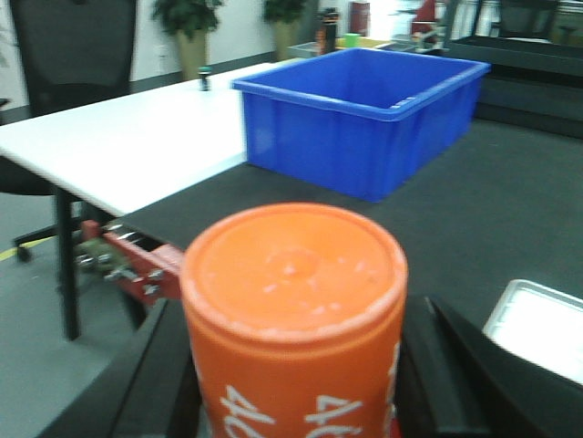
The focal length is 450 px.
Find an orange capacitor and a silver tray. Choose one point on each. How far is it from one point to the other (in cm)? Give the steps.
Orange capacitor: pixel (293, 311), depth ≈ 7.8 cm
Silver tray: pixel (542, 323), depth ≈ 54.3 cm
Gap across the image ≈ 32.3 cm
Depth gap = 54.3 - 7.8 = 46.5 cm
Distance = √(gap across the image² + depth gap²) = √(32.3² + 46.5²) = 56.6 cm
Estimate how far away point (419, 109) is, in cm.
77.0
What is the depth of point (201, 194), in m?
0.848
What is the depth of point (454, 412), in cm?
9.1
